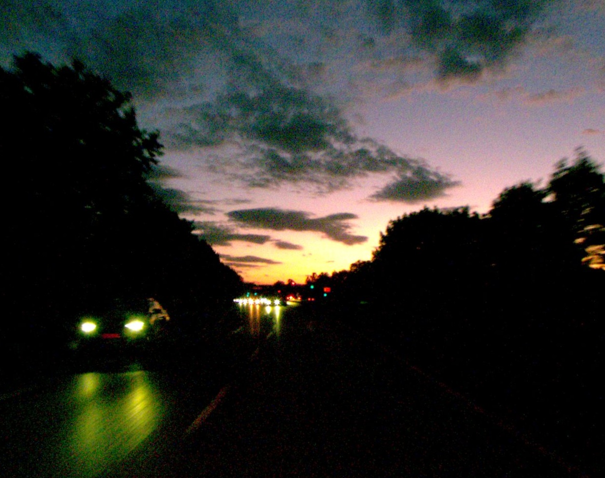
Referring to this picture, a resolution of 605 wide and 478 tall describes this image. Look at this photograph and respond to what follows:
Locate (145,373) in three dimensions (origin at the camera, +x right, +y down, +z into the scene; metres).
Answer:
(-3.55, 3.02, 10.17)

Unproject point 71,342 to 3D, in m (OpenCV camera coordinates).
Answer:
(-9.24, 4.12, 18.05)

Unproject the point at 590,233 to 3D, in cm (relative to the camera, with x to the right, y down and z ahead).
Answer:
(1789, -20, 2987)

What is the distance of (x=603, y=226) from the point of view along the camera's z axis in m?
29.6

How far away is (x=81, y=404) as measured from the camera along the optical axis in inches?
287

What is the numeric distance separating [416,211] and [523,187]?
28228mm

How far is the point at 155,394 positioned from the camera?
791cm

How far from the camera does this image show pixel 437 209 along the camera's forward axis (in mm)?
61538

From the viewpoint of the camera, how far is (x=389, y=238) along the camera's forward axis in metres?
65.5

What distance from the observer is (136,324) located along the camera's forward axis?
12988 mm

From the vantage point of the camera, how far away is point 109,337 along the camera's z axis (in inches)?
490

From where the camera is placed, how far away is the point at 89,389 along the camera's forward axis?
27.9 ft

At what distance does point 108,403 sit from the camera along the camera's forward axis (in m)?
7.24

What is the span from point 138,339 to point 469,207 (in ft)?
155
